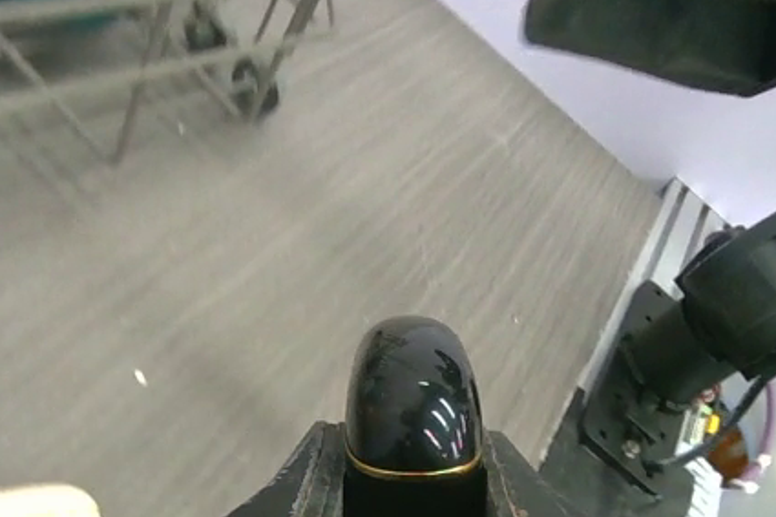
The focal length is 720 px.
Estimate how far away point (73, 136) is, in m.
0.374
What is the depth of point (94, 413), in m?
0.301
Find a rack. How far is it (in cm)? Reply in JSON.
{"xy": [185, 28], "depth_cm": 44.1}
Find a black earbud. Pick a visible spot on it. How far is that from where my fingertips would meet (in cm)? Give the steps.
Where the fingertips would meet: at (412, 441), depth ≈ 14.9 cm
Black earbud: at (417, 481), depth ≈ 11.3 cm
Ahead = object depth - fingertip depth = 11.3 - 14.9 = -3.6 cm
Right of the fingertips ≈ 0.1 cm
Down from the fingertips ≈ 0.2 cm
Straight-line distance = √(ahead² + right² + down²) = √((-3.6)² + 0.1² + 0.2²) = 3.6 cm
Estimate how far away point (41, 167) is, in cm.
35.3
